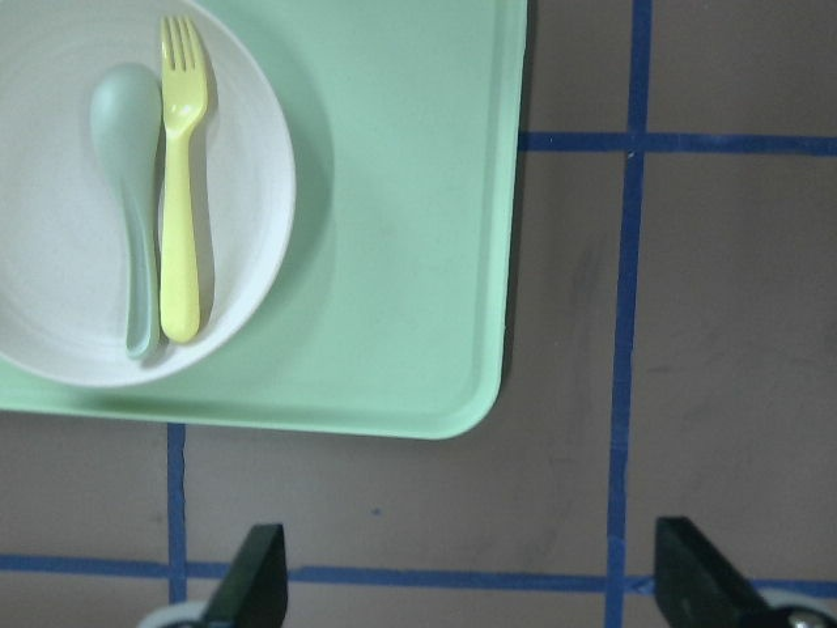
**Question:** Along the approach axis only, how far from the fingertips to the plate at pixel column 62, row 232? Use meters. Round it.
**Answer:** roughly 0.17 meters

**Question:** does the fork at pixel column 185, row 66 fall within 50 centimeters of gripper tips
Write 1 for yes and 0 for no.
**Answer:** 1

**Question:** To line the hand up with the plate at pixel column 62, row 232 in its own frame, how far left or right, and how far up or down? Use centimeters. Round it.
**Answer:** left 20 centimeters, then up 9 centimeters

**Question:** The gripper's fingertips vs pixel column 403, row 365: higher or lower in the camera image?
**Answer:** lower

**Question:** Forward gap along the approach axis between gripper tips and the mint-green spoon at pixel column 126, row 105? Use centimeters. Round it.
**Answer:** roughly 15 centimeters

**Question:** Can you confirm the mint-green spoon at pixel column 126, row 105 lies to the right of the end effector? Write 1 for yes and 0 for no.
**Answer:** 0

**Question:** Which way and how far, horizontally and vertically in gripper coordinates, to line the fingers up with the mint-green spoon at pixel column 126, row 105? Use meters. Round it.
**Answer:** left 0.16 meters, then up 0.15 meters

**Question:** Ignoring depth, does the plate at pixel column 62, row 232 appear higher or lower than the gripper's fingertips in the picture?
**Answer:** higher

